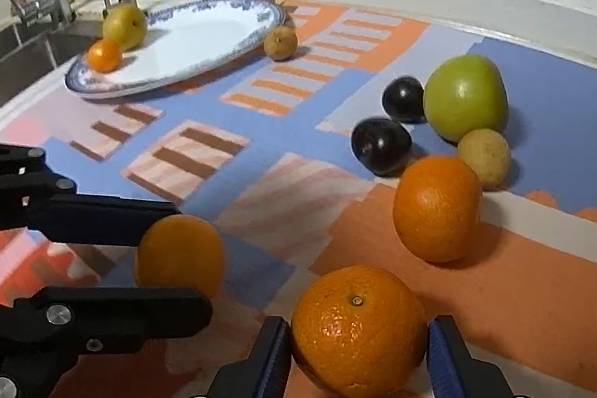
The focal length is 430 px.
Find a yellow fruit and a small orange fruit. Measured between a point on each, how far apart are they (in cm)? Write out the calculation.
Yellow fruit: at (123, 25), depth: about 34.2 cm
Small orange fruit: at (357, 324), depth: about 10.6 cm
Offset across the image: about 31.3 cm
Depth offset = 34.2 - 10.6 = 23.6 cm
Straight-line distance = sqrt(offset across the image^2 + depth offset^2) = sqrt(31.3^2 + 23.6^2) = 39.2 cm
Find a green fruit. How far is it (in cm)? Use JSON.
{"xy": [464, 91], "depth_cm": 20.1}
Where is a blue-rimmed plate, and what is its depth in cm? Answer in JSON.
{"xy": [197, 38], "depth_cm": 36.8}
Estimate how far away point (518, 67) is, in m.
0.292
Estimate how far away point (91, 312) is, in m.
0.099
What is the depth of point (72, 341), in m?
0.090
